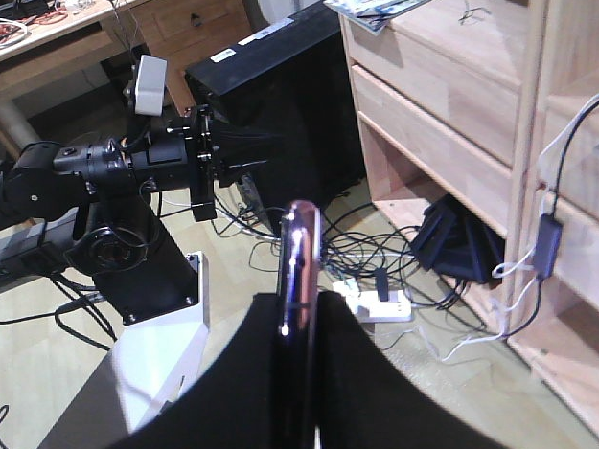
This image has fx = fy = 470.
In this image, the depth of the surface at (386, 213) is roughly 1.48 m.
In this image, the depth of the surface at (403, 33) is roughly 0.91 m.
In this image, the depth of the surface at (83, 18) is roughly 1.56 m.
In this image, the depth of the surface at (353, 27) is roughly 1.08 m.
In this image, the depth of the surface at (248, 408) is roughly 0.07 m.
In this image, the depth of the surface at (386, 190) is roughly 1.52 m.
